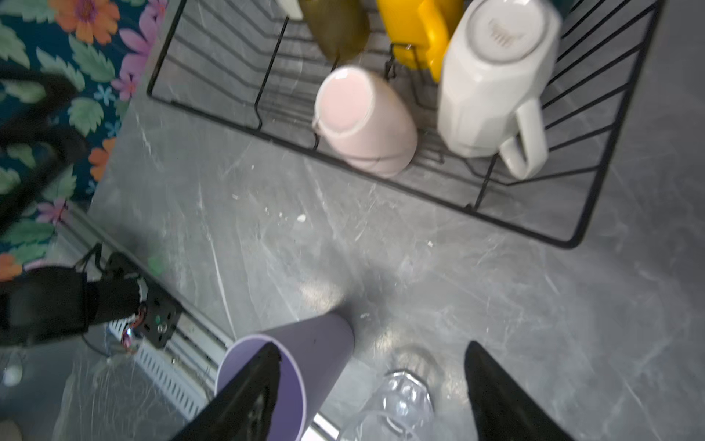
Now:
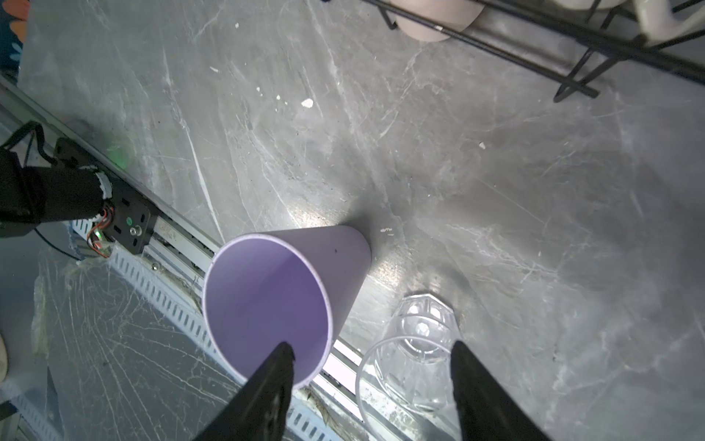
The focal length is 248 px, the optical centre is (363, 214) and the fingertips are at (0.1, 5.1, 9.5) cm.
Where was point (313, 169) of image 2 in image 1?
[306, 267]
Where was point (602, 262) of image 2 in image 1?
[537, 334]
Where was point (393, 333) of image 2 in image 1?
[373, 408]
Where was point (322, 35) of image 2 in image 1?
[311, 172]
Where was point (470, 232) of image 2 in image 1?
[430, 314]
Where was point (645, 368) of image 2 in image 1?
[598, 434]
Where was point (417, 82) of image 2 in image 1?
[379, 200]
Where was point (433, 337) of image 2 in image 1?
[412, 417]
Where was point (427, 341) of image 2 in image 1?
[407, 421]
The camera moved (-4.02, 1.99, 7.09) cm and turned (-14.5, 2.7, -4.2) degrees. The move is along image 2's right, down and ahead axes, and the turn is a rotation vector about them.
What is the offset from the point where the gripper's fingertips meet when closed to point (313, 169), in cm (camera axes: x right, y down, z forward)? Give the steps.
In image 1: (306, 267)
Lens distortion: small, but non-square pixels can throw off triangulation
Estimated depth ≈ 26.2 cm
Right of the camera ≈ -5.3 cm
Down from the camera ≈ -4.5 cm
Offset = (right, down, depth) - fingertips = (-5.3, -4.5, 26.2) - (0.1, 5.1, 9.5) = (-5.4, -9.6, 16.7) cm
Between the fingers? no
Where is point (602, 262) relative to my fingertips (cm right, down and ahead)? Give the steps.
In image 1: (537, 334)
Lens distortion: small
Without the rotation = (537, 334) rotated by (14.5, -2.7, 4.2) degrees = (500, 272)
Disparity in x = 500 - 602 = -102 px
Pixels from centre = 500 - 363 = 137 px
Depth = (focal length × move right - pixels from centre × move ahead) / disparity = (248 × (-4.02) - 137 × 7.09) / (-102) = (-996.96 - 971.33) / (-102) = -1968.29 / (-102) = 19.3 cm
Right of the camera ≈ 18.6 cm
Down from the camera ≈ 3.5 cm
Offset = (right, down, depth) - fingertips = (18.6, 3.5, 19.3) - (0.1, 5.1, 9.5) = (18.5, -1.6, 9.8) cm
Between the fingers? no
